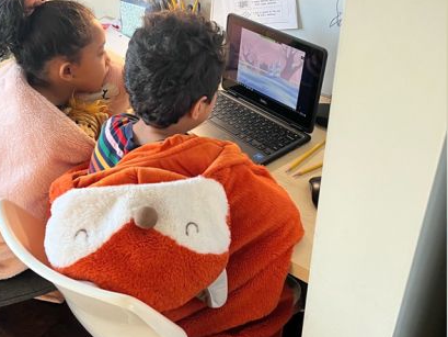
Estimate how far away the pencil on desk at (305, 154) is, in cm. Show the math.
Opposite edges: (286, 171), (325, 141)
Real size ~ 10.4 cm
Apparent size = sqrt((325 - 286)**2 + (171 - 141)**2) = 49 px
Focal length ~ 710 px
Distance = focal length * real size / apparent size = 710 * 10.4 / 49 = 150.7 cm
